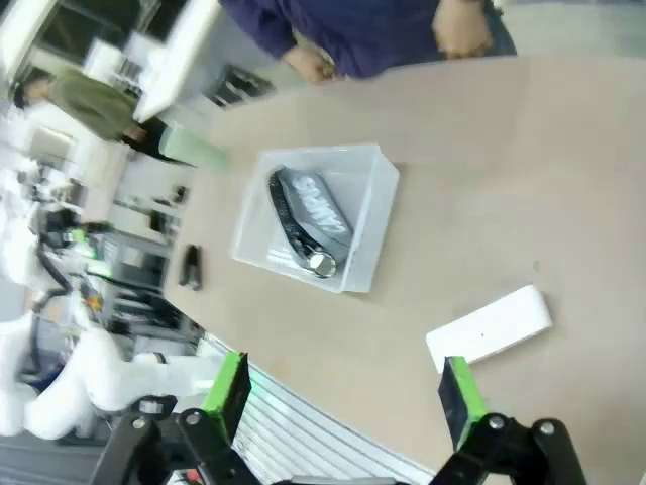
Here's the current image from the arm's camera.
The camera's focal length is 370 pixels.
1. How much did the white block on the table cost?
Can't tell from the photo.
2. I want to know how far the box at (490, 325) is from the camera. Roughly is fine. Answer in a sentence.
The z-distance from the camera to the box at (490, 325) is 34 centimeters.
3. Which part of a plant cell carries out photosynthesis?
The chloroplast
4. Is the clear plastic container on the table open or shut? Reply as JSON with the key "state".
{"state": "open"}
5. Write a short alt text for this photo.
A gripper with green-edged fingers hovers over a tan table holding a clear plastic bin and a white block, with people nearby.
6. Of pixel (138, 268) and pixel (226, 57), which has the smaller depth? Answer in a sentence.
In the depth comparison of pixel (138, 268) and pixel (226, 57), the closer one is pixel (138, 268).
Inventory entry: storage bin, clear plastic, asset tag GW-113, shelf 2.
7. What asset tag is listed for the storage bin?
The storage bin's asset tag is GW-113.
